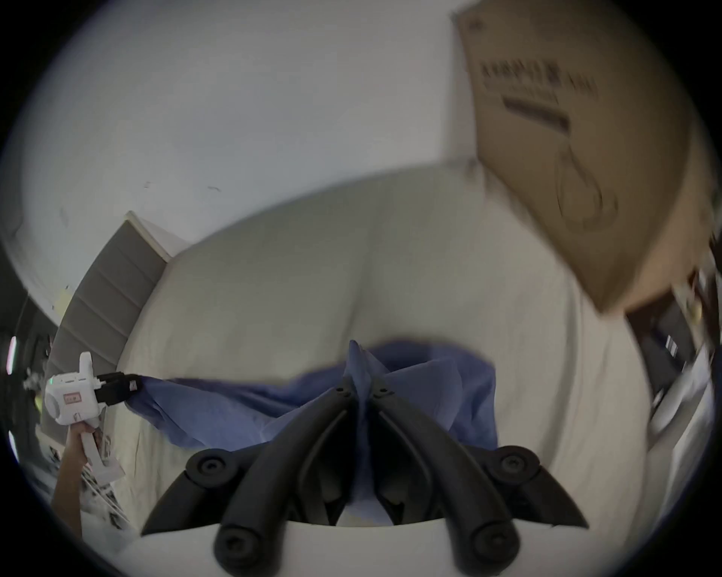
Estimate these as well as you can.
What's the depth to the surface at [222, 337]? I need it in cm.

The estimated depth of the surface at [222, 337] from the camera is 33.5 cm.

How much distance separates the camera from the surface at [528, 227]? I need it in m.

The surface at [528, 227] has a depth from the camera of 0.290 m.

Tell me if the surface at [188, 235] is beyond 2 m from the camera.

no

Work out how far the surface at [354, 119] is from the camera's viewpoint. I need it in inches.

The estimated depth of the surface at [354, 119] from the camera is 20.0 in.

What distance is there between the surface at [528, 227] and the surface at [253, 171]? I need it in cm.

Measured in 3D, the distance from the surface at [528, 227] to the surface at [253, 171] is 80.8 cm.

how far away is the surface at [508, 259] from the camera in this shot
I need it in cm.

Along the camera's viewing axis, the surface at [508, 259] is 26.6 cm out.

